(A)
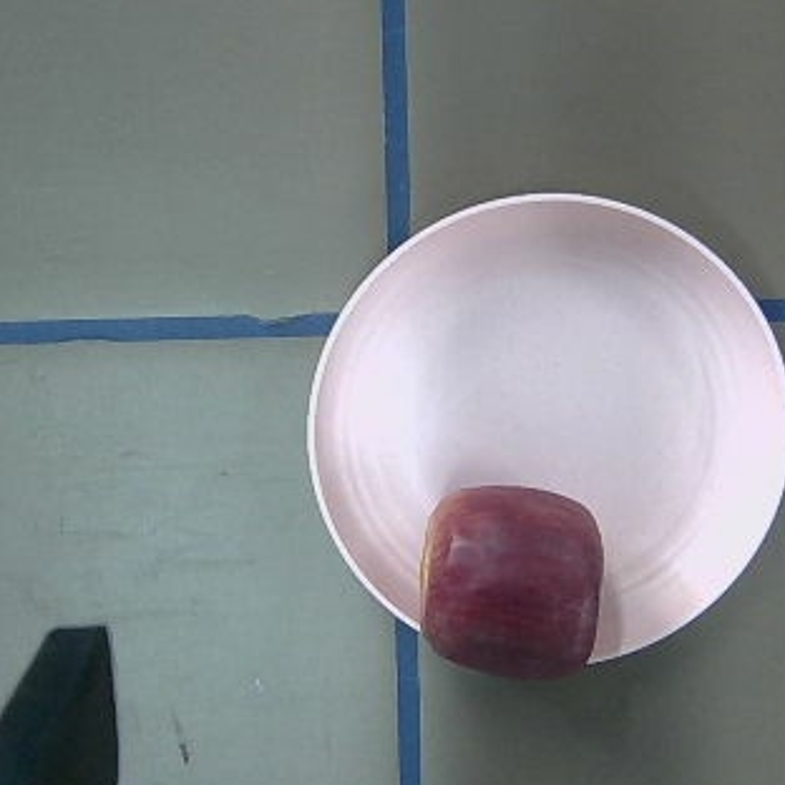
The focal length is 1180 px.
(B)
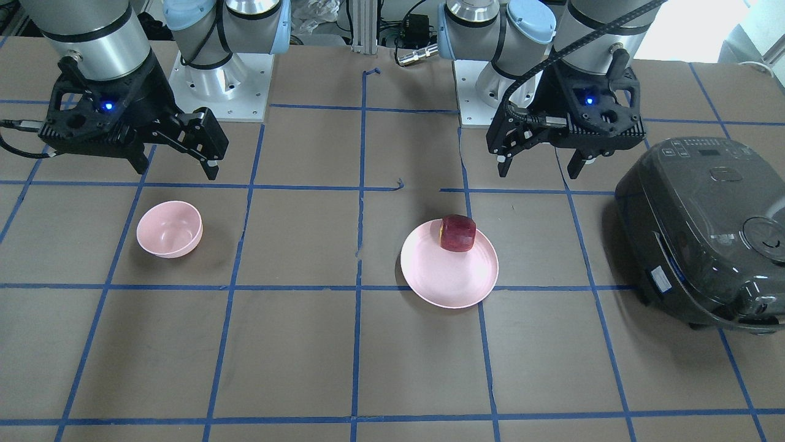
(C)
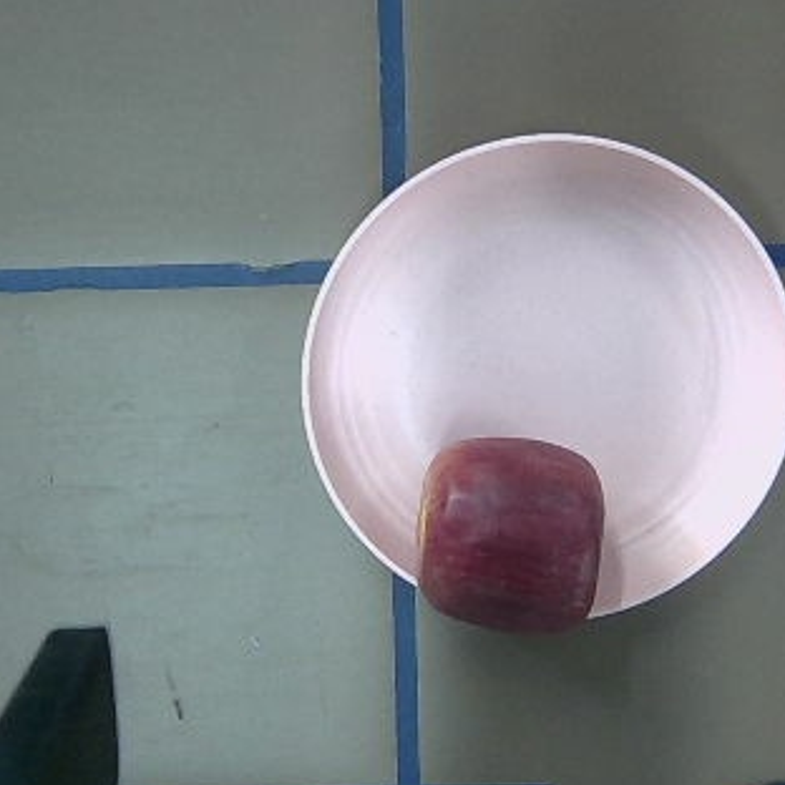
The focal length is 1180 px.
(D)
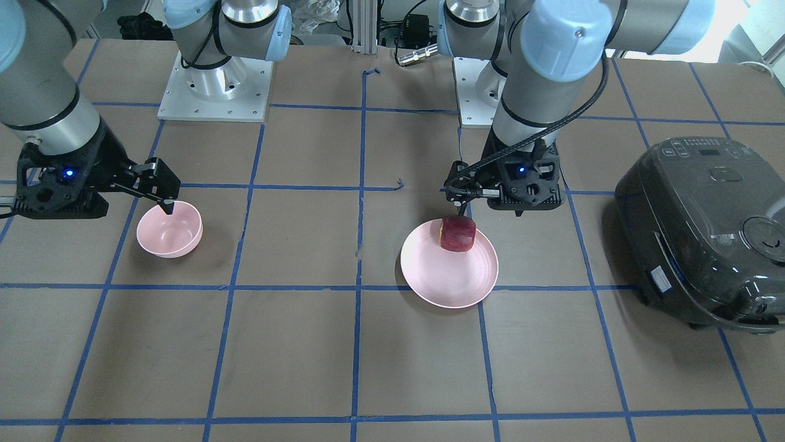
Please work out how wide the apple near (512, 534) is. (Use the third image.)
67 millimetres
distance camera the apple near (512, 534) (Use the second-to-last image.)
429 millimetres
